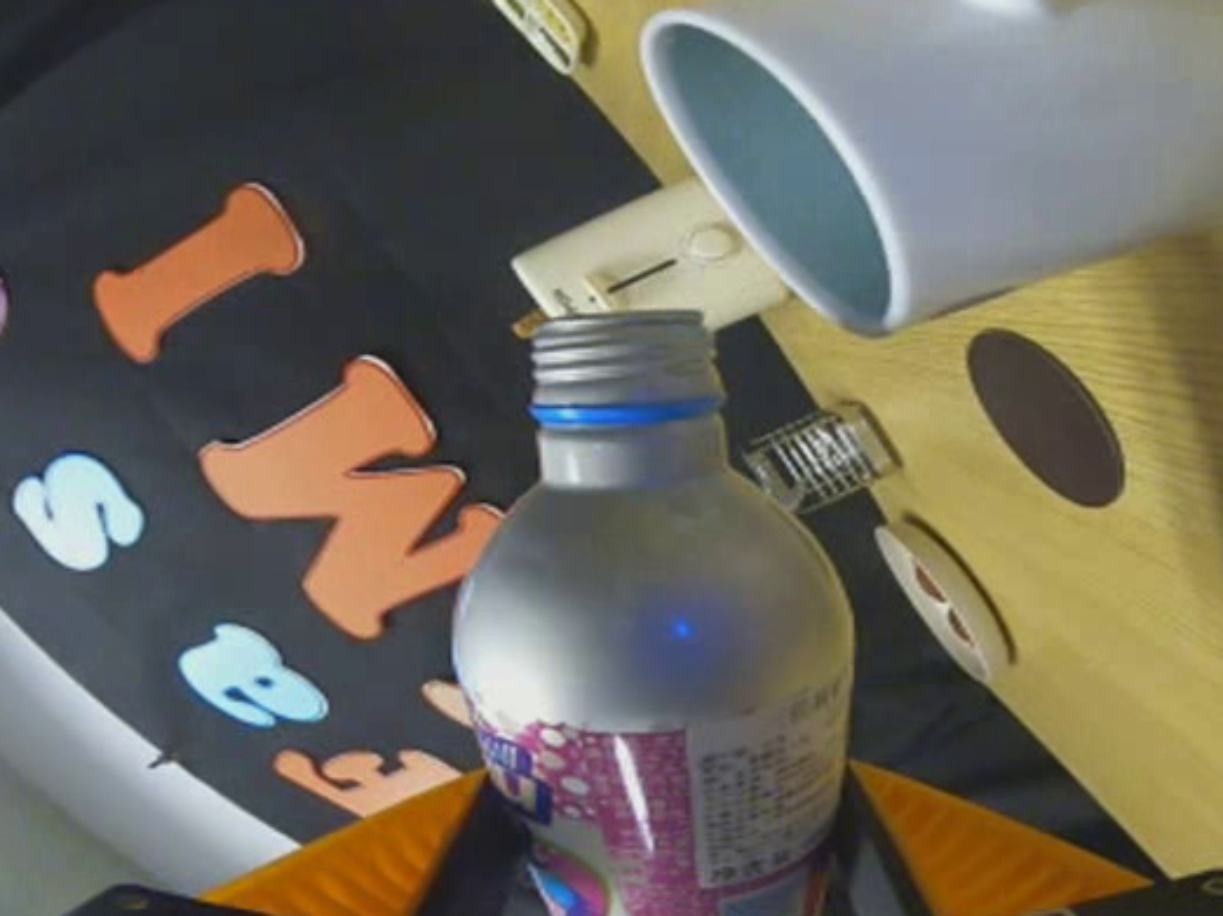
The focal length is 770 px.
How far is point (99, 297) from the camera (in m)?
0.745
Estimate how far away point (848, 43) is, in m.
0.083
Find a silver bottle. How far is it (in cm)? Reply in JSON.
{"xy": [656, 637], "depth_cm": 10.1}
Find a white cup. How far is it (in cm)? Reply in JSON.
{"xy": [977, 116], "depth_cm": 8.4}
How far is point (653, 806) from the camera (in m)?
0.105
